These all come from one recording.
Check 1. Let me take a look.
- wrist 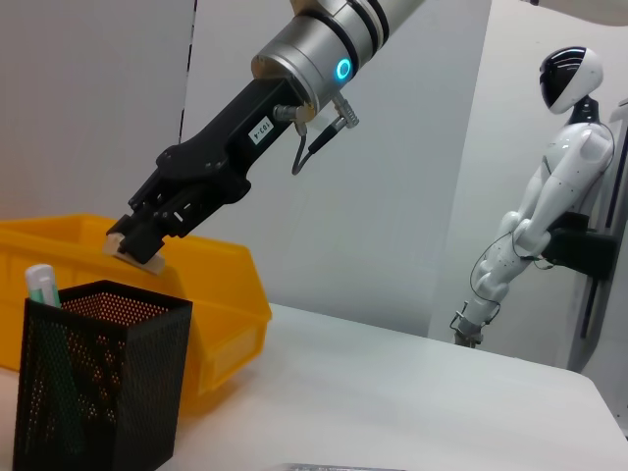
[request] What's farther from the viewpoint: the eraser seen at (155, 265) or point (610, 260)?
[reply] point (610, 260)
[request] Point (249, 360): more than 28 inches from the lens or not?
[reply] no
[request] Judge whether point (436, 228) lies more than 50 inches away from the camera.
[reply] no
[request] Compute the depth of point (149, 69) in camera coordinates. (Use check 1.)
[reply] approximately 33.1 inches
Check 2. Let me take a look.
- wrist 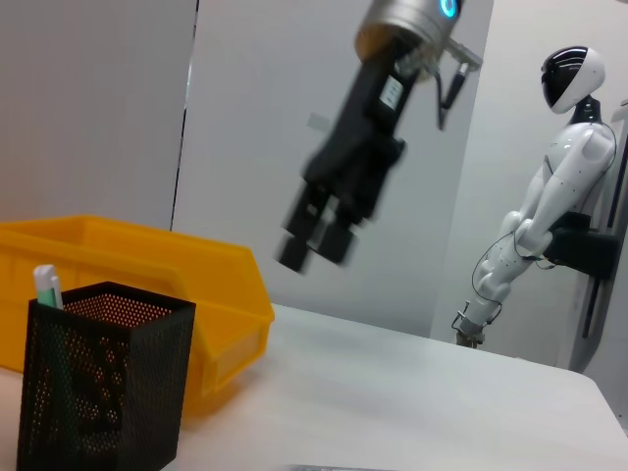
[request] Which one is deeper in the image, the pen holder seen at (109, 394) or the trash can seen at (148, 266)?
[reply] the trash can
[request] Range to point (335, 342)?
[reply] approximately 28.0 inches
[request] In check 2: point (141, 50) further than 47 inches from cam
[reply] no
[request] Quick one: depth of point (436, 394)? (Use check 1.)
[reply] approximately 23.5 inches
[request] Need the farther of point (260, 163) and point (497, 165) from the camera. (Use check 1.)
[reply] point (497, 165)
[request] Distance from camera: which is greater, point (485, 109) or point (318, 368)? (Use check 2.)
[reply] point (485, 109)
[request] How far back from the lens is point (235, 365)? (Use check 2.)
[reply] approximately 19.5 inches
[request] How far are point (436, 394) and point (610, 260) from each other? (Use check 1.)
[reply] approximately 56.9 inches
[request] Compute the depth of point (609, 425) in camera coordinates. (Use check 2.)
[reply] approximately 23.2 inches
